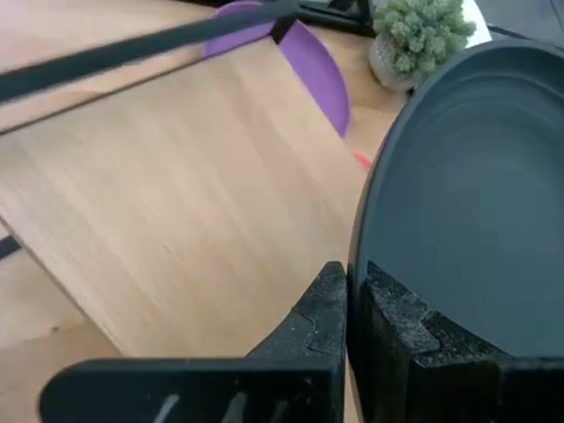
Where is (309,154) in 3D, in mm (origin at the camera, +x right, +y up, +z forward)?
(19, 39, 259)

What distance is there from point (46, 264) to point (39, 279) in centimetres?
14.5

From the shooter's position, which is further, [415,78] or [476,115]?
[415,78]

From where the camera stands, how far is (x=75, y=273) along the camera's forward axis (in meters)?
0.17

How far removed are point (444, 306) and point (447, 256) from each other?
18 mm

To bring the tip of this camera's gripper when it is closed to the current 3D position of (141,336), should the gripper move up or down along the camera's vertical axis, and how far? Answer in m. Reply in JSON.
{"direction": "down", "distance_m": 0.035}

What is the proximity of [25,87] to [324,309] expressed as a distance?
0.461 ft

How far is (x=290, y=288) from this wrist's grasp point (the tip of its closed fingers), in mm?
115

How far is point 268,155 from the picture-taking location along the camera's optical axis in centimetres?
24.0

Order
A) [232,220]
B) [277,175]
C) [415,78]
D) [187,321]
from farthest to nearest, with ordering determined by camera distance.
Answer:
[415,78], [277,175], [232,220], [187,321]

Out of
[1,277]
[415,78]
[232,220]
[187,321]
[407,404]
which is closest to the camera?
[407,404]

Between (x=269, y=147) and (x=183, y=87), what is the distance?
0.198ft

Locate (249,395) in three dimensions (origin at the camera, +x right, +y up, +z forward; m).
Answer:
(-0.003, -0.017, 0.036)

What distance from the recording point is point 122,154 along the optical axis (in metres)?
0.19

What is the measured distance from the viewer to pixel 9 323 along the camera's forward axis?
0.27 metres

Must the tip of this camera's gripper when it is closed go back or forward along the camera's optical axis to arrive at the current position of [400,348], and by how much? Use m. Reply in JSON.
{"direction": "back", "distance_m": 0.049}

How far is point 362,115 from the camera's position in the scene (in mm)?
538

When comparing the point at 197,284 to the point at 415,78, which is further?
the point at 415,78

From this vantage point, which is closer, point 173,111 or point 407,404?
point 407,404

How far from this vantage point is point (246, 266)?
209 millimetres

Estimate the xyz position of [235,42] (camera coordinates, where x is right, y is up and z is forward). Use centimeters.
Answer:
(-3.0, 11.0, 25.3)

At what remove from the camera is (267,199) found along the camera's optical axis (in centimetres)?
23.0

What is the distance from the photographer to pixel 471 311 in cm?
13.8

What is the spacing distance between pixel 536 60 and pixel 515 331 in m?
0.11

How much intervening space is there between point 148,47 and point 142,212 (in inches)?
2.98

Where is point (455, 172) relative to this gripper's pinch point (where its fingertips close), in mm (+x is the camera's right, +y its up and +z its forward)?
(48, 36, 35)

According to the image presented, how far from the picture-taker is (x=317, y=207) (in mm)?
249
